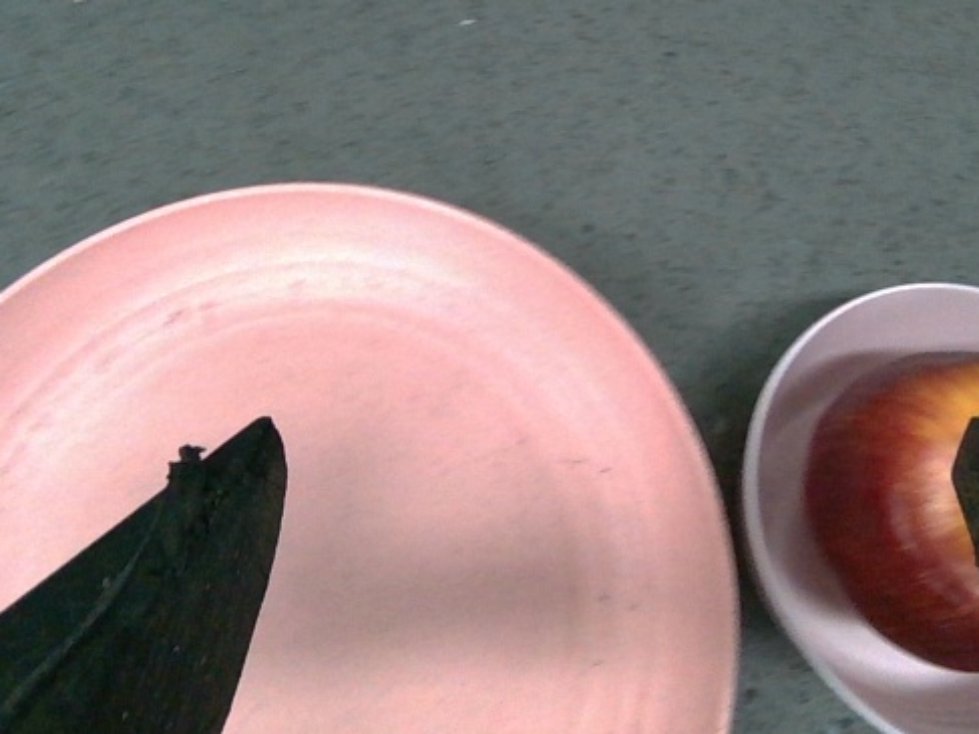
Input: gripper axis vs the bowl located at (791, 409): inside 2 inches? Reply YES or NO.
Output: NO
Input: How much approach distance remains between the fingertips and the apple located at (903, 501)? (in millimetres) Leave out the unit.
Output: 54
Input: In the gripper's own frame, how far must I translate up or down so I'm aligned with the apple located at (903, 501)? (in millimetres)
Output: down: 62
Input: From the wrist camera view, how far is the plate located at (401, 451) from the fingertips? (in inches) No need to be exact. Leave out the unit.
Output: 6
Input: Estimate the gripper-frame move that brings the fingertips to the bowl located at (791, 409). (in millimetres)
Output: right: 61, down: 71 and forward: 99
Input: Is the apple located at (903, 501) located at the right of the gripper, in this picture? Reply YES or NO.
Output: YES
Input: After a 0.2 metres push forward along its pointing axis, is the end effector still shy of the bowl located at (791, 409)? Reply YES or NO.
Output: NO
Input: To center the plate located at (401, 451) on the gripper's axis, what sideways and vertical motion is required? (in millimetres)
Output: left: 49 and down: 86
